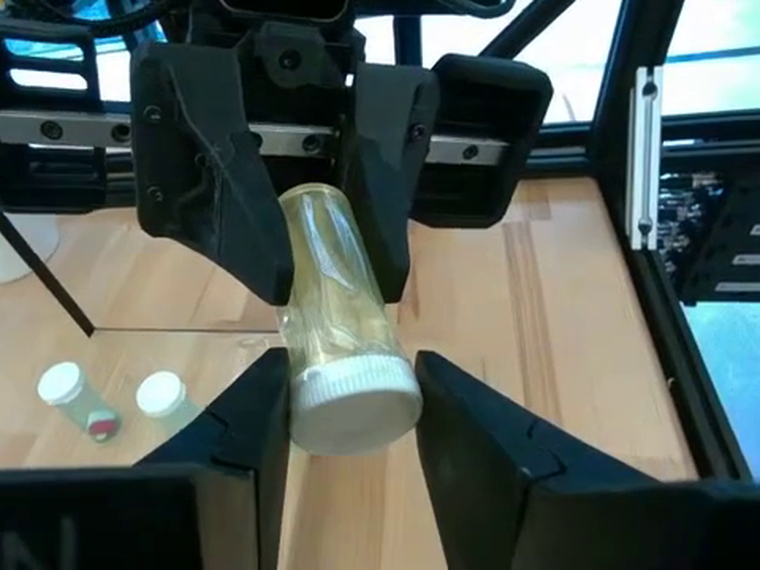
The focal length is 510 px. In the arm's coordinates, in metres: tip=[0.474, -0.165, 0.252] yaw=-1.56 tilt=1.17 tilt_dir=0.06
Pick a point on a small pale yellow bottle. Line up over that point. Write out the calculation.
Small pale yellow bottle: pixel (357, 395)
Where the gripper would land: (360, 380)
Offset right in the image ~ 0.000 m
Offset up in the image ~ -0.015 m
Image right, in the arm's axes = (cos(yaw), sin(yaw)) = (cos(-1.56), sin(-1.56)) = (0.011, -1.000)
Image up, in the arm's axes = (-sin(yaw), cos(yaw)) = (1.000, 0.011)
Move = offset right * image right + offset up * image up = 0.000 * (0.011, -1.000) + (-0.015) * (1.000, 0.011) = (-0.015, 0.000) m
Goal = tip + move = (0.474, -0.165) + (-0.015, 0.000) = (0.459, -0.165) m
Distance to move = sqrt((-0.015)**2 + 0.000**2) = 0.015 m
Lined up to begin with (within 0.02 m)? 0.015 < 0.02, so yes
